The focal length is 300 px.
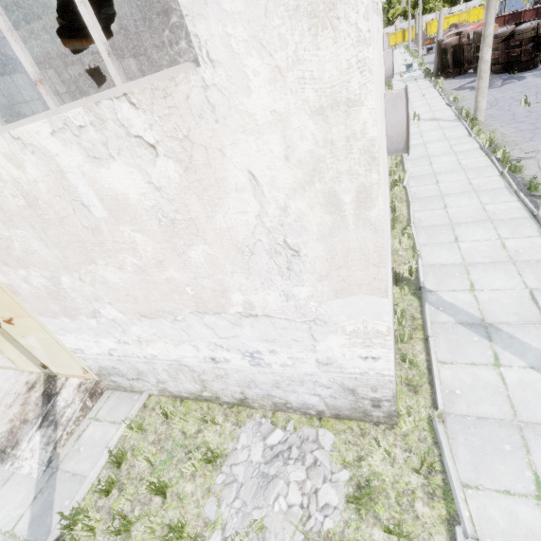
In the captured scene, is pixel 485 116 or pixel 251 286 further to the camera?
pixel 485 116

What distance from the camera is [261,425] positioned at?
5584 mm

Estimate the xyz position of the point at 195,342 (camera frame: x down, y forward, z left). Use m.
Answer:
(1.18, 5.00, 1.21)

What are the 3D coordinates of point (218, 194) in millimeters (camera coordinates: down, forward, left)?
(-774, 3115, 527)

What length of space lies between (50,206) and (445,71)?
3328 centimetres

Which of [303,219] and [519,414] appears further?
[519,414]

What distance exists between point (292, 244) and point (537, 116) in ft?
57.3

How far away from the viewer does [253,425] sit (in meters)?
5.63

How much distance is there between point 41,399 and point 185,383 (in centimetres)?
405

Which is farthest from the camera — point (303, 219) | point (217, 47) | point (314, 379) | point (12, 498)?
point (12, 498)

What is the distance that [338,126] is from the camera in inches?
94.4

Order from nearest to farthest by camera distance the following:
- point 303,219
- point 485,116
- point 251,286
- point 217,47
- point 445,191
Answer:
point 217,47 → point 303,219 → point 251,286 → point 445,191 → point 485,116

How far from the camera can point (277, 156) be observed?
270 centimetres

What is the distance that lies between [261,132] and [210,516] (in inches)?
213

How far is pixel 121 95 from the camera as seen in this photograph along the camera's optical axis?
2.75 meters

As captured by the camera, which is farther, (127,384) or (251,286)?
(127,384)

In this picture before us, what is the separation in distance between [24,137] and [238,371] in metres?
4.23

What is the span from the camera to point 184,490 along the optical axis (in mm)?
5089

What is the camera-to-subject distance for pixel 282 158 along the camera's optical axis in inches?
106

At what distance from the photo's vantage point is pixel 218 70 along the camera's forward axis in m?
2.40

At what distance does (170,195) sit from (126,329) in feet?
10.1

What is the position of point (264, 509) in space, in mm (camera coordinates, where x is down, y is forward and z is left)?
(3433, 4370, 74)

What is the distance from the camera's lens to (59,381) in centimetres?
756
